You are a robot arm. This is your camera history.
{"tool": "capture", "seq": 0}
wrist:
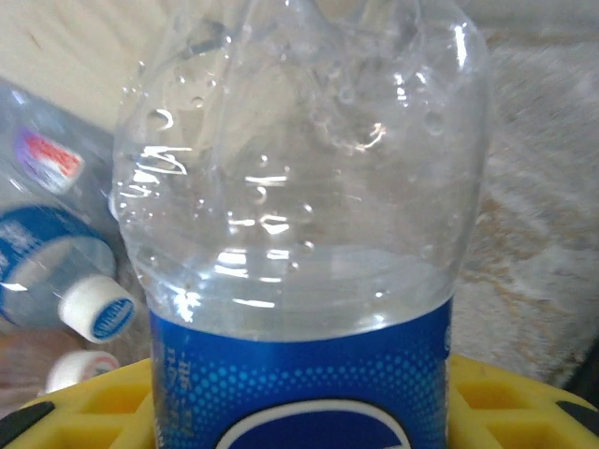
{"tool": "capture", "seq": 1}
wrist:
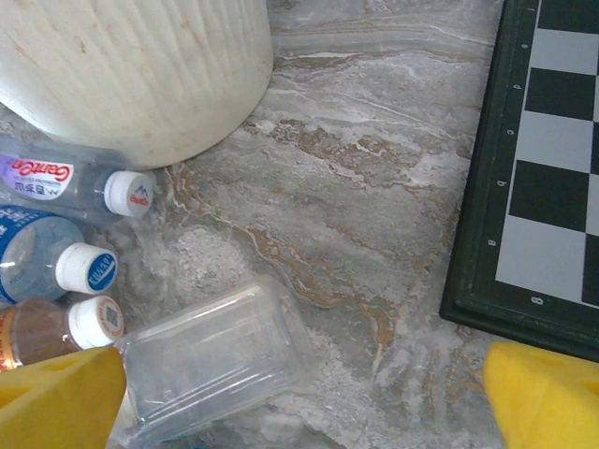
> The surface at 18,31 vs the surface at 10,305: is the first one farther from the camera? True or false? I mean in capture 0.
False
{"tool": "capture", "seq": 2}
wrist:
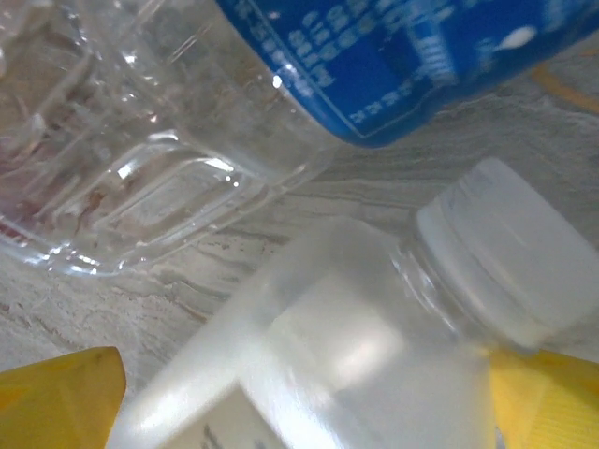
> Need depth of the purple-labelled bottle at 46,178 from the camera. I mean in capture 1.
9.6 inches
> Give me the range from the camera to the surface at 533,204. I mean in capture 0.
7.0 inches
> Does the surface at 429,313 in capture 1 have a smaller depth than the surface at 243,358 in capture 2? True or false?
False
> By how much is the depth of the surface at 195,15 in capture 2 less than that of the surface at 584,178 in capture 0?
2.7 inches
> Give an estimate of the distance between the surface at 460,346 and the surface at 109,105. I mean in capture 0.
8.2 inches
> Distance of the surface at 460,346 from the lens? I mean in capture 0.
6.7 inches
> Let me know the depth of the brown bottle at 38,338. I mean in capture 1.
7.9 inches
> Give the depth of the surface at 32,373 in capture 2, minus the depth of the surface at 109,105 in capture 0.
-4.2 inches
